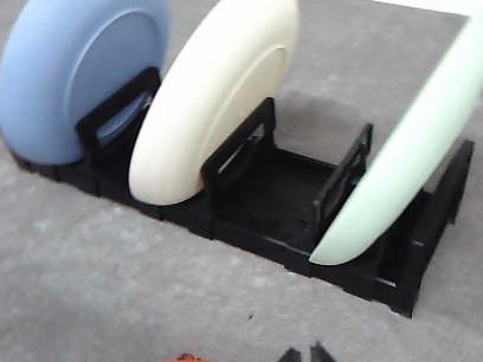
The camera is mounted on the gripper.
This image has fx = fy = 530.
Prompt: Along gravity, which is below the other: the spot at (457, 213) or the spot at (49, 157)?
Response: The spot at (457, 213) is lower.

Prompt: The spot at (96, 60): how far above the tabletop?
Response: It's 12.1 centimetres up.

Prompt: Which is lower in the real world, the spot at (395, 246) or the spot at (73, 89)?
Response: It's the spot at (395, 246).

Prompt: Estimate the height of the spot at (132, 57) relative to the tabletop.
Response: It's 10.4 centimetres up.

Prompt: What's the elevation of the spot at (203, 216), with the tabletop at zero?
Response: Its height is 2.2 centimetres.

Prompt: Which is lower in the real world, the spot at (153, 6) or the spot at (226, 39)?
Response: It's the spot at (153, 6).

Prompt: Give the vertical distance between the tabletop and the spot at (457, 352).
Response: Its height is 0.0 centimetres.

